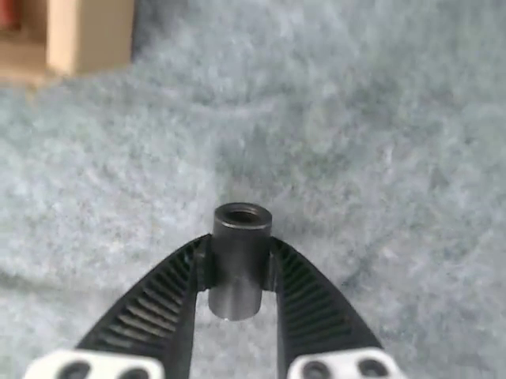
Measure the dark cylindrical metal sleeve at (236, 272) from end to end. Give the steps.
True span ≈ 3.9 cm
Opposite edges: (232, 320), (244, 203)
Apparent span = √((244 − 232)² + (320 − 203)²) = 118 px
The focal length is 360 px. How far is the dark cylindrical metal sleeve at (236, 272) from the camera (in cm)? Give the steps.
Depth = focal length × true span ÷ apparent span = 360 × 3.9 ÷ 118 = 11.9 cm
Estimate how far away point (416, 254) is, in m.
0.13
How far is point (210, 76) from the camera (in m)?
0.11
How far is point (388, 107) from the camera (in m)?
0.12
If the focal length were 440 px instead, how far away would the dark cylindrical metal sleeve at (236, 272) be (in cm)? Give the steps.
Depth = focal length × true span ÷ apparent span = 440 × 3.9 ÷ 118 = 14.5 cm
